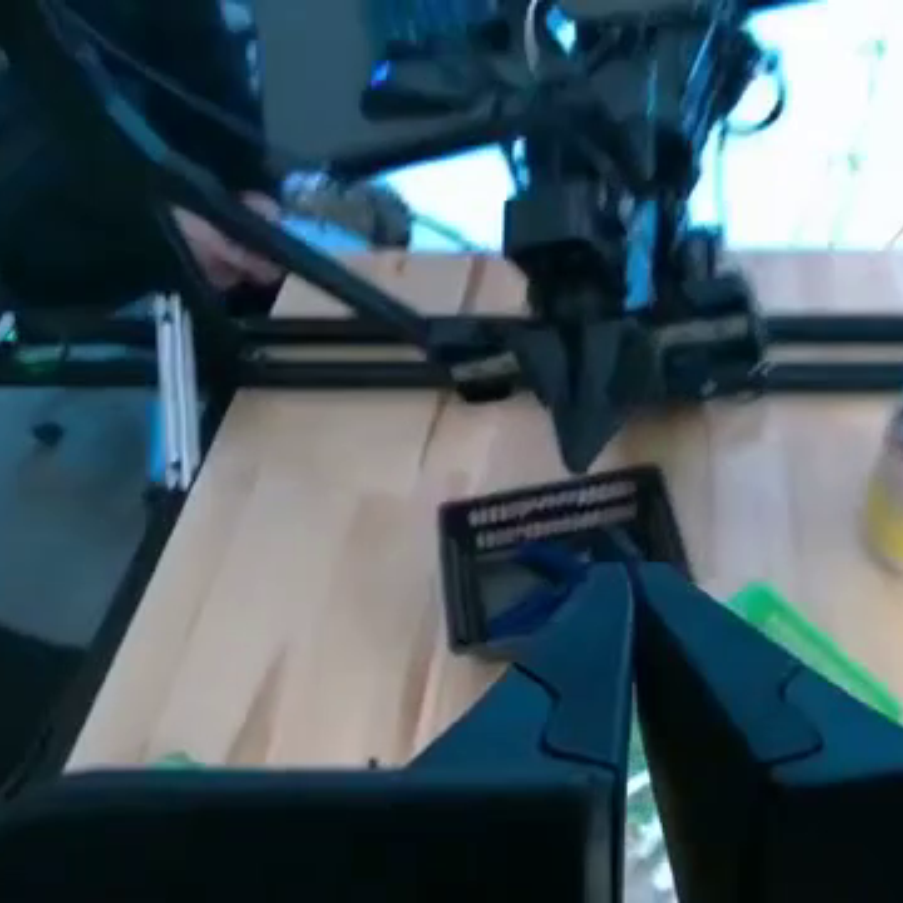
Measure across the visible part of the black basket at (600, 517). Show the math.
Physical size: about 16.1 cm
Edges: (444, 587), (680, 541)
Size in the image = sqrt((680 - 444)^2 + (587 - 541)^2) = 240 px
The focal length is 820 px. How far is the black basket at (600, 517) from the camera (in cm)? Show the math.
Depth = focal length * physical size / size in the image = 820 * 16.1 / 240 = 55.0 cm
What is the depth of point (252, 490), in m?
0.675
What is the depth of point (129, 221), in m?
0.602
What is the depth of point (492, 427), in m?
0.696
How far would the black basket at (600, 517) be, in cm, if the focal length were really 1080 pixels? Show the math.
Depth = focal length * physical size / size in the image = 1080 * 16.1 / 240 = 72.5 cm
